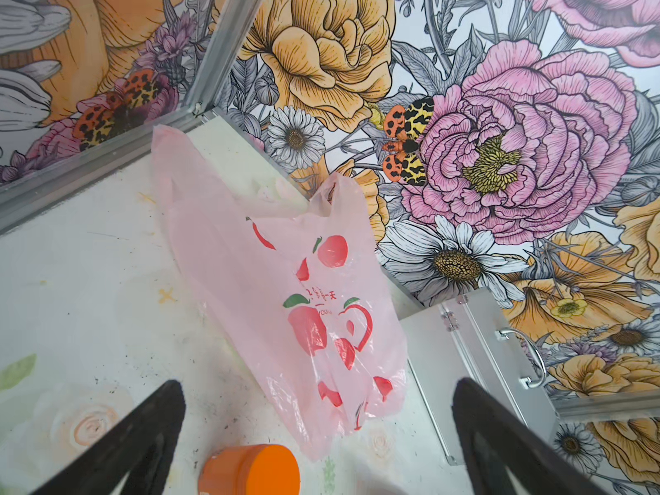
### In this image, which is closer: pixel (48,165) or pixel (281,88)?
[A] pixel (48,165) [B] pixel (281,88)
[A]

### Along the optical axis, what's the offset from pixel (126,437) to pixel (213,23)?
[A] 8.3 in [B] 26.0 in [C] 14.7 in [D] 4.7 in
[C]

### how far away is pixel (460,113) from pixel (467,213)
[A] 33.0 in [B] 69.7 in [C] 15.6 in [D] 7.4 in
[D]

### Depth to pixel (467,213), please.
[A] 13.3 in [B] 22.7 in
[B]

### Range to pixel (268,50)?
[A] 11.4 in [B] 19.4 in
[B]

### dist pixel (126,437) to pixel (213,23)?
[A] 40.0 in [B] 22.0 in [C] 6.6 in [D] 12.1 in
[B]

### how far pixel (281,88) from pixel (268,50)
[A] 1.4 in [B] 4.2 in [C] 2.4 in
[C]

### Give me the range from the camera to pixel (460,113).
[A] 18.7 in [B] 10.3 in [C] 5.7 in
[A]

